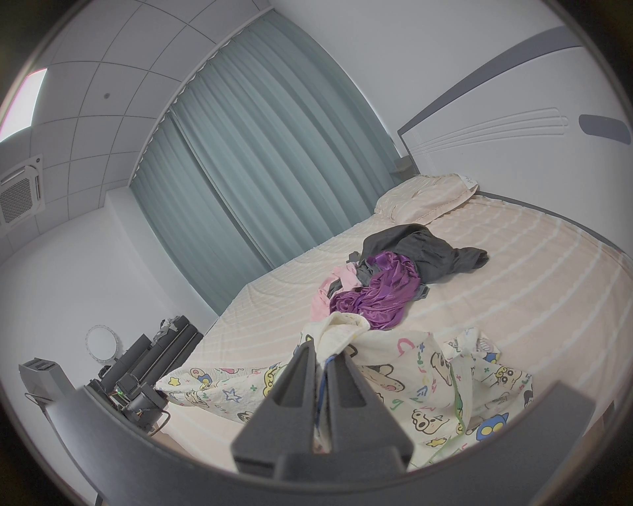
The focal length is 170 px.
dist point column 208, row 168 to point column 341, row 187 (centimetres)?
Answer:
150 cm.
What's the spatial distance between point column 196, row 216 and point column 179, row 191 (centimetres)?
Answer:
42 cm.
Of point column 222, row 142 and point column 179, row 191, is the latter farther from the camera? Yes or no?
Answer:
Yes.
What depth would a depth sensor at the camera report for point column 303, row 109 (centimetres)?
Answer:
128 cm.
How far away does point column 341, row 187 sit from the point where this was shot (centimetres)?
Answer:
151 cm.
What's the depth to point column 196, row 216 (centimetres)?
Answer:
187 cm.
